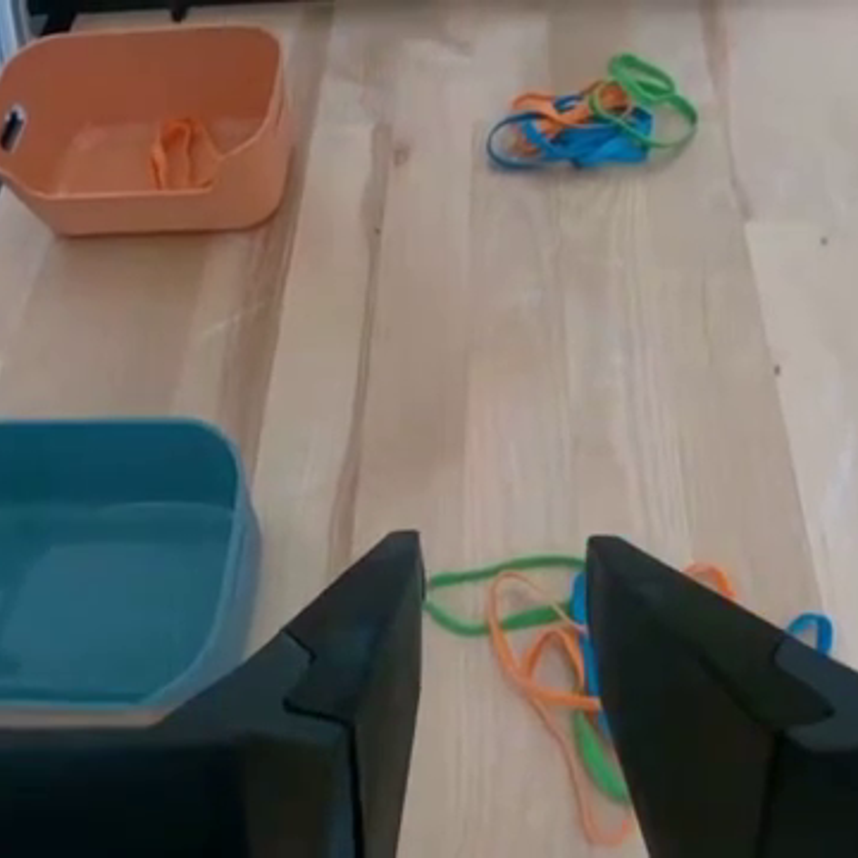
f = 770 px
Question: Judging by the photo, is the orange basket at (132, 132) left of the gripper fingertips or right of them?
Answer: left

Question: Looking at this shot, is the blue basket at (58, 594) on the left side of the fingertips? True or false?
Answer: True

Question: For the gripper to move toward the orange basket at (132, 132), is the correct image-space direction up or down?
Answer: up

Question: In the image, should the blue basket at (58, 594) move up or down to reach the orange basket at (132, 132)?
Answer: up

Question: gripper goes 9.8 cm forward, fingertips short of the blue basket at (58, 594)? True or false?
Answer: True

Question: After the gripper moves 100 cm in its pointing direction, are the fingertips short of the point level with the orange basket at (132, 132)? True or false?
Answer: False

